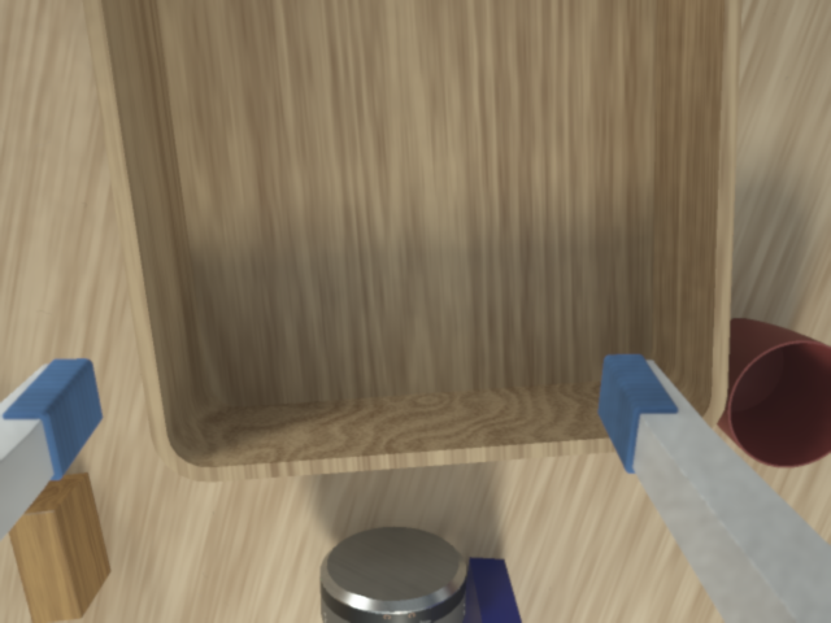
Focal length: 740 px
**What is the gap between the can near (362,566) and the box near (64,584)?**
5.4 inches

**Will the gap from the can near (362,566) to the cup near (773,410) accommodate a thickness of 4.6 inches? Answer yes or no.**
yes

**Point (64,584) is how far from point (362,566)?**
6.7 inches

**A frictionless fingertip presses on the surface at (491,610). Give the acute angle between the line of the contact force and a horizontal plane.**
0°

